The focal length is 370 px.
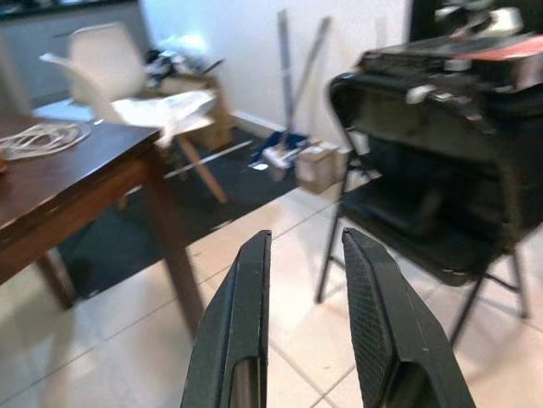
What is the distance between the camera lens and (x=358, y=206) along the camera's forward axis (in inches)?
37.39

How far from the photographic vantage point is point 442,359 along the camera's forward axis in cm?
6.9

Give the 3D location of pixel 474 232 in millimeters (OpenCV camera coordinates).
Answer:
(443, 61, 823)

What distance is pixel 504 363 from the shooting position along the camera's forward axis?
95.0cm

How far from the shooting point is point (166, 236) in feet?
2.43

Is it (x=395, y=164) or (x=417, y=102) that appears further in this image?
(x=395, y=164)

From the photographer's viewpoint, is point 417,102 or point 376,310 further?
point 417,102

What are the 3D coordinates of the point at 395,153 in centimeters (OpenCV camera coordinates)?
(29.8, -12.1, 89.7)

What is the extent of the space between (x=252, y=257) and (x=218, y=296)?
17 mm

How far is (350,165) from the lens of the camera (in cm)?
100.4

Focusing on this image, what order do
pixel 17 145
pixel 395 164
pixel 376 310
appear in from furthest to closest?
pixel 395 164 → pixel 17 145 → pixel 376 310

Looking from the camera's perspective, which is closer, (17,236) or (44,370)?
(17,236)

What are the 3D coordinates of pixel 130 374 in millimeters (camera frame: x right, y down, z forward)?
(-381, 458, 1014)

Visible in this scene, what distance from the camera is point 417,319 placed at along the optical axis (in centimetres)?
7.4

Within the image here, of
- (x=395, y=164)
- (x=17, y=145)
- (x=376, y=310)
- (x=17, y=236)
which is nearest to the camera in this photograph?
(x=376, y=310)

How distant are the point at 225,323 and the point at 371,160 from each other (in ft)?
3.17

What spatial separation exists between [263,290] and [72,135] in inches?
29.32

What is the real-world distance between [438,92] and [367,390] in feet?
2.25

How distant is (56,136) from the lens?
70.8cm

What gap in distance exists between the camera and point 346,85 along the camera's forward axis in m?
0.83

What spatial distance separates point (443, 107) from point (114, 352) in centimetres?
105.6

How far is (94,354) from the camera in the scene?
1085 mm

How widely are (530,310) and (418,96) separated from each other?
2.600 feet
